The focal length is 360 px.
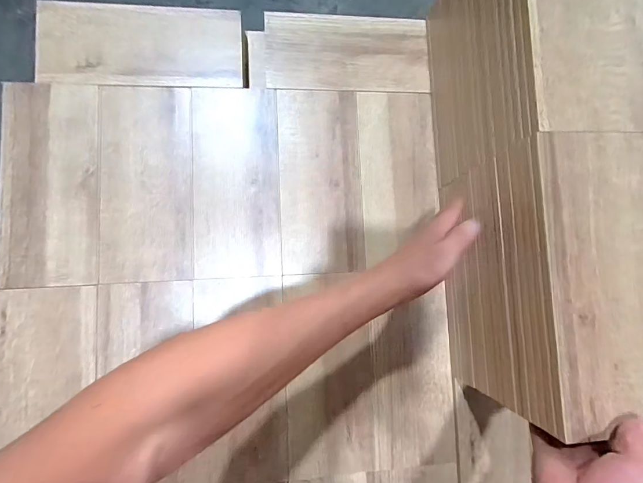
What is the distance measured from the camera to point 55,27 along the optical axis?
1.770ft

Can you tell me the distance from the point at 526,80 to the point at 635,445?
352 millimetres

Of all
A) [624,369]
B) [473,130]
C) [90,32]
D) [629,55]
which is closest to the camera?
[624,369]

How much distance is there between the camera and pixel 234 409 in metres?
0.26

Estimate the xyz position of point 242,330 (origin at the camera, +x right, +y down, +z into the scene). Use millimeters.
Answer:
(-58, 65, 262)

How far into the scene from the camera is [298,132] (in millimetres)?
580

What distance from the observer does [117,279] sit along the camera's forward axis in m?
0.53

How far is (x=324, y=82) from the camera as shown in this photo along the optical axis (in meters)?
0.59

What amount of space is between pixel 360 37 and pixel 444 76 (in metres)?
0.16

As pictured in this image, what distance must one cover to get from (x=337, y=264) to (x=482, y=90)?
312 mm

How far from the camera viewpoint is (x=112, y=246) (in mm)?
533

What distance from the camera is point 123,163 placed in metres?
0.55

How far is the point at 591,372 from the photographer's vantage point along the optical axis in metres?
0.33

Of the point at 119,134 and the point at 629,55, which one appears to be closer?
the point at 629,55

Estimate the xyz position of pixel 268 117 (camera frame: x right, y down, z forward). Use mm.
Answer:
(-84, -199, 577)

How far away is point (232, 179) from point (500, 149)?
378 mm

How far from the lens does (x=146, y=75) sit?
0.57 meters

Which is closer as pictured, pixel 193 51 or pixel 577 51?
pixel 577 51

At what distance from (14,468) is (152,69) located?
56.1 centimetres

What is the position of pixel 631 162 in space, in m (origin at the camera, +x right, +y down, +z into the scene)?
(0.318, -0.080, 0.354)

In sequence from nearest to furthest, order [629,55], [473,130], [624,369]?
[624,369]
[629,55]
[473,130]

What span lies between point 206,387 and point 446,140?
49.2cm
